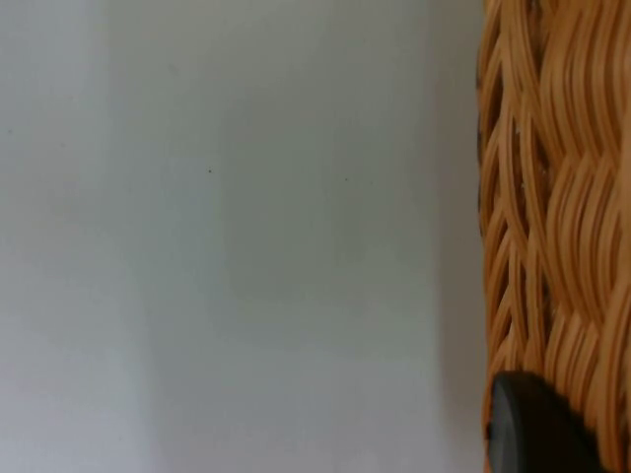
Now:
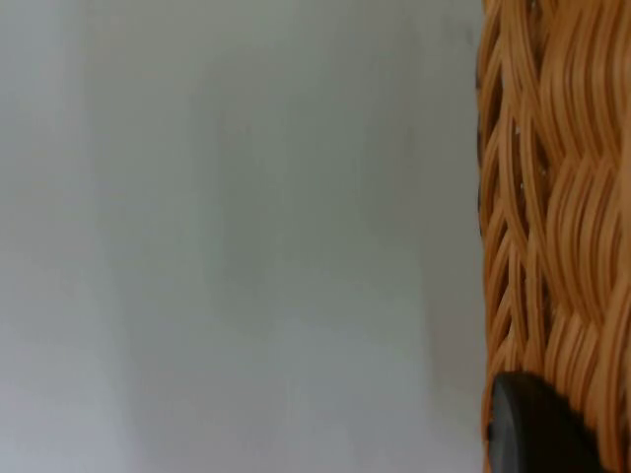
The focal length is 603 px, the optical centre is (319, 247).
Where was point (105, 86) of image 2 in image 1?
out of view
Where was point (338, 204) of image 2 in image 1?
[382, 71]
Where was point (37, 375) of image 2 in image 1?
[59, 217]
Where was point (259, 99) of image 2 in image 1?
out of view
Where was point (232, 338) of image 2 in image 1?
[264, 203]
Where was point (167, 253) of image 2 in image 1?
[199, 102]
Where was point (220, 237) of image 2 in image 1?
[256, 92]
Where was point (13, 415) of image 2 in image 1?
[31, 256]
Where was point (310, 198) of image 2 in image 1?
[352, 61]
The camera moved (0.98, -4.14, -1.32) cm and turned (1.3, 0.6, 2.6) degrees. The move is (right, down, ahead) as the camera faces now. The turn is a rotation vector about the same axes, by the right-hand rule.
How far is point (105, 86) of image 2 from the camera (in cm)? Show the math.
In image 1: out of view, so can't triangulate
Depth by eye ≈ 19.2 cm
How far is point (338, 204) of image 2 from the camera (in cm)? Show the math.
In image 1: (382, 71)
Lens distortion: small
With the camera's turn undone = (382, 71) rotated by (-1.3, -0.6, -2.6) degrees = (368, 83)
Parallax in y = 83 - 204 = -121 px
Pixels from centre = 83 - 247 = -164 px
Depth = (focal length * move down - pixels from centre * move ahead) / parallax = (603 * (-4.14) - (-164) * (-1.32)) / (-121) = (-2496.42 - 216.48) / (-121) = -2712.9 / (-121) = 22.4 cm
